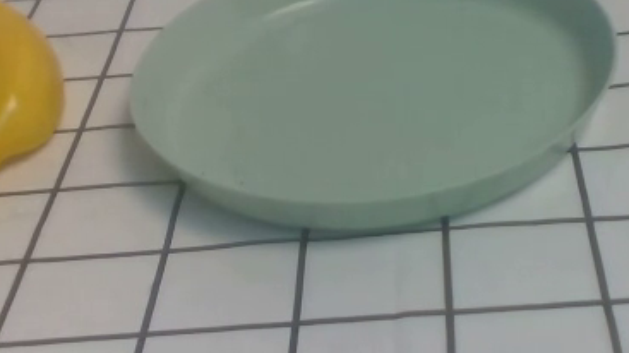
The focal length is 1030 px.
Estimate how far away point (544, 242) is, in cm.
34.0
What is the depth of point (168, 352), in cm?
31.1
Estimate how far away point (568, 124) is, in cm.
38.1
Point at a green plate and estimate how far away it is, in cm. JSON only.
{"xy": [372, 79], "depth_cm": 41.7}
